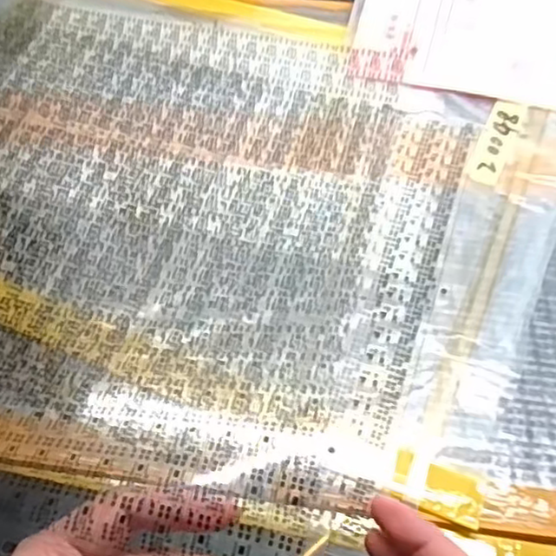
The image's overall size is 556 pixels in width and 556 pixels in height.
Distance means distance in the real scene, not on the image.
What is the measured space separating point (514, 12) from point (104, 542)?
49.0cm

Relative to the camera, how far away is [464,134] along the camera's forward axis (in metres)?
0.48

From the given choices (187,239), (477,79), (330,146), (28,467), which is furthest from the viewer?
(477,79)

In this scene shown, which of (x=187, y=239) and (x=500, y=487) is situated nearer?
(x=500, y=487)

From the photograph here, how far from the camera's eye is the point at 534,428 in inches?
13.49

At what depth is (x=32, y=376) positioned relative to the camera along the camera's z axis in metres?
0.31

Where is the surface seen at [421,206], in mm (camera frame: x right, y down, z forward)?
(83, -40, 433)

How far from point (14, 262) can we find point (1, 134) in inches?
4.56

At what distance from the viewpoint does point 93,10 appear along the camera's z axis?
529mm

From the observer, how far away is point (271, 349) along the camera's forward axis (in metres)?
0.35

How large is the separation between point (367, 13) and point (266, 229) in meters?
0.23

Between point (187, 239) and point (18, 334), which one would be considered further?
point (187, 239)

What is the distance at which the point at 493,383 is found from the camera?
0.35 metres

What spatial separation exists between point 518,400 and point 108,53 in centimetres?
36.9

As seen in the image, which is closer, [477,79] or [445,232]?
[445,232]

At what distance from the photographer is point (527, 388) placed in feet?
1.17

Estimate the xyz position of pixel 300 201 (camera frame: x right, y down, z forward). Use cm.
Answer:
(1.1, -4.4, 42.0)

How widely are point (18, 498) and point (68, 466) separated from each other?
2.3 cm

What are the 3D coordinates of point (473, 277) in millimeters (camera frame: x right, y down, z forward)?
(106, 3, 400)

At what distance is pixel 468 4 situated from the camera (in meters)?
0.55

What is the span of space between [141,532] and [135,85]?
346mm

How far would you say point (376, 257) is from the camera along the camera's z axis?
399mm

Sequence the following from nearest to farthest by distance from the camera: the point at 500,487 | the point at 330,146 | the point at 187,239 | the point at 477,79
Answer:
the point at 500,487 → the point at 187,239 → the point at 330,146 → the point at 477,79
